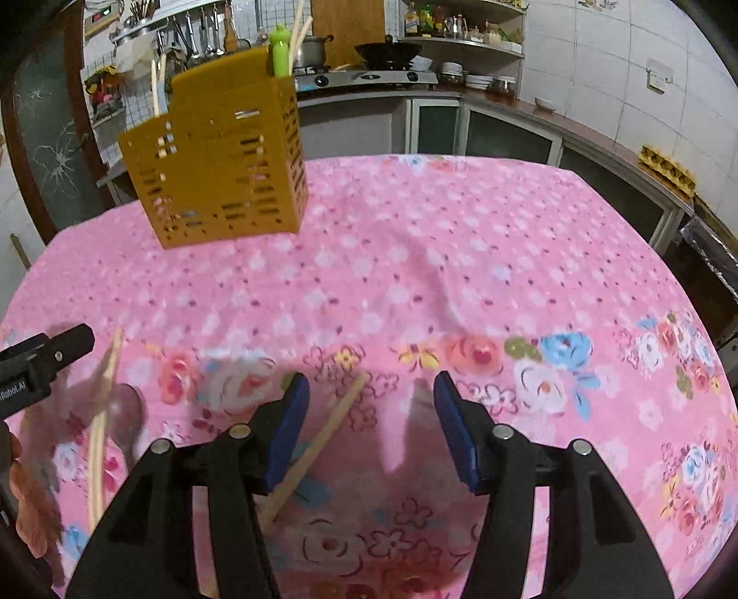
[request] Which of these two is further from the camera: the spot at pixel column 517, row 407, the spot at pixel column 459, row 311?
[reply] spot at pixel column 459, row 311
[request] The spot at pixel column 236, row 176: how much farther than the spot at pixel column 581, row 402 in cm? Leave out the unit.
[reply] 6.9
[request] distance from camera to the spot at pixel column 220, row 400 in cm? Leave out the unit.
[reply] 13.0
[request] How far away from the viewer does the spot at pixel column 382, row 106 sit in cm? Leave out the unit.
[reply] 98.2
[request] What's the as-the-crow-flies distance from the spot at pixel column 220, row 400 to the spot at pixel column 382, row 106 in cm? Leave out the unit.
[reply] 122.4
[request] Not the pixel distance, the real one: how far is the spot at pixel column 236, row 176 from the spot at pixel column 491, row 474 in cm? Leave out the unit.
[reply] 23.6
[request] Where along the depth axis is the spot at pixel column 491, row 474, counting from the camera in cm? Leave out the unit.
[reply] 6.3
